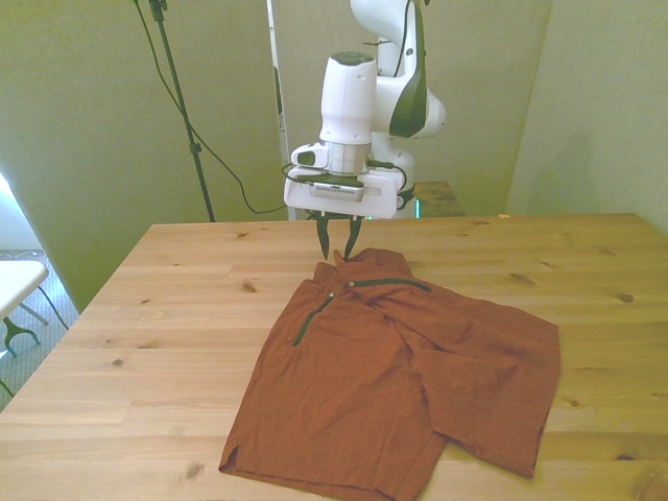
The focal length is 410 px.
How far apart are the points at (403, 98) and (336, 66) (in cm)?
13.3
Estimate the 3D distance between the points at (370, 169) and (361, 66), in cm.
16.4
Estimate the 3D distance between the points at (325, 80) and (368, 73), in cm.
6.8
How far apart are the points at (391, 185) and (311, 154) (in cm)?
14.4
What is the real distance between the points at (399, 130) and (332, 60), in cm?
16.8
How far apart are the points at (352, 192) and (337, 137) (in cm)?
10.2
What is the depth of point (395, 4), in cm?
73.3
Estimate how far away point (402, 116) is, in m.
0.690
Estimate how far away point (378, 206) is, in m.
0.710
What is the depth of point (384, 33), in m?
0.785
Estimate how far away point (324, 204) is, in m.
0.726
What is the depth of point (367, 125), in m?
0.660
